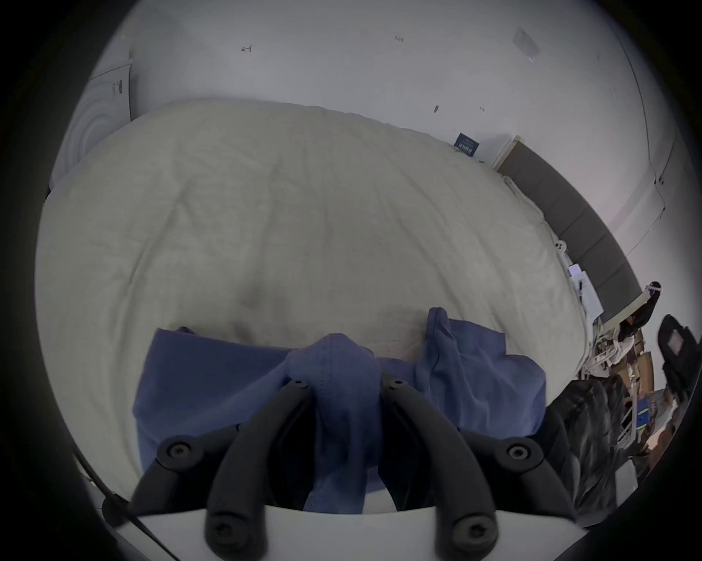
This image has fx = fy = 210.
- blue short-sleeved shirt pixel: (212, 380)
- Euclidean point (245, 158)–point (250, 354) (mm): 322
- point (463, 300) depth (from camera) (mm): 255
